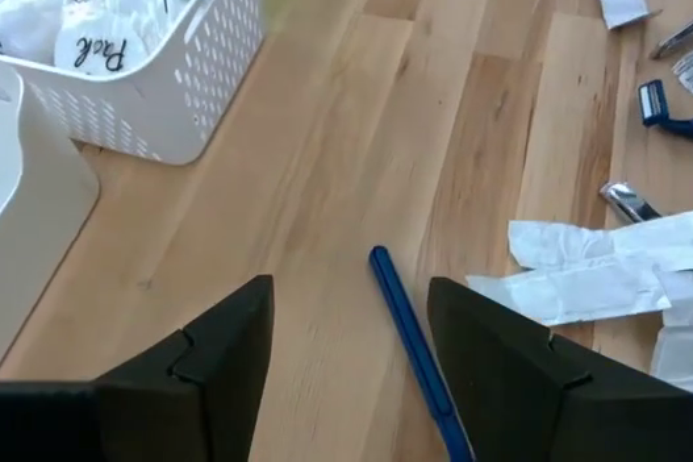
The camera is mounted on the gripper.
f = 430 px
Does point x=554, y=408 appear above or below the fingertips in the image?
Below
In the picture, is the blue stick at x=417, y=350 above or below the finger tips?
Below
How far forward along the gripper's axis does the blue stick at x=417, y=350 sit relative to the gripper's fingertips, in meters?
0.071
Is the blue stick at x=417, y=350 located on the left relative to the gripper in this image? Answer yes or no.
No
